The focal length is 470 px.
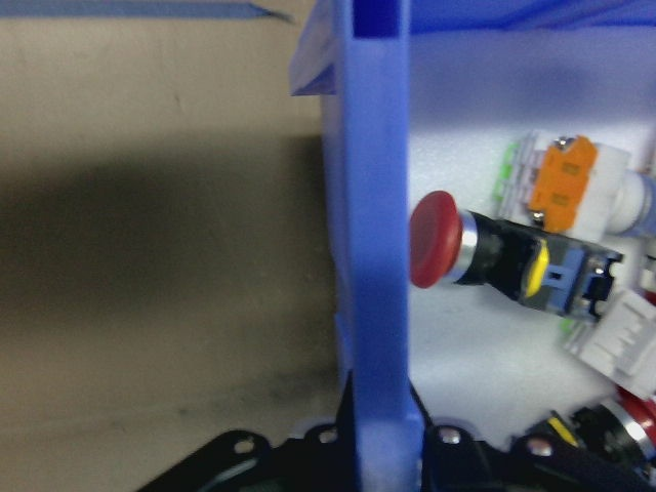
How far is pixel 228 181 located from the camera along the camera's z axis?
26.1 centimetres

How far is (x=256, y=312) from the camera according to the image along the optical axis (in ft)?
0.91

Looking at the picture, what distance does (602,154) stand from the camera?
8.23 inches

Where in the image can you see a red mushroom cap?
(436, 239)

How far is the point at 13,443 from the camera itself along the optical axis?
0.826 ft

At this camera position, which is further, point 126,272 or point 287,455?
point 126,272

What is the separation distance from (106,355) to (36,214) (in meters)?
0.08

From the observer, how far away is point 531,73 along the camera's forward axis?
0.726 ft

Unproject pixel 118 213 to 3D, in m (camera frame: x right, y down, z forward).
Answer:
(-0.113, -0.017, 0.250)

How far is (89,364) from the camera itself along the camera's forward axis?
257 mm

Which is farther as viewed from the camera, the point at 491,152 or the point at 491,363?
the point at 491,363

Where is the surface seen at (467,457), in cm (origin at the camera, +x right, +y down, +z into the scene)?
(3.0, 4.7, 10.6)

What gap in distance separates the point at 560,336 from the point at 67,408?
272 millimetres

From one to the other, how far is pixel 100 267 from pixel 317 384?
0.467 ft

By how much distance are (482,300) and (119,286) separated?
7.63 inches

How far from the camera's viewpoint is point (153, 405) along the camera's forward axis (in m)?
0.27

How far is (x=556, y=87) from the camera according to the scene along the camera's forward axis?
0.22 meters
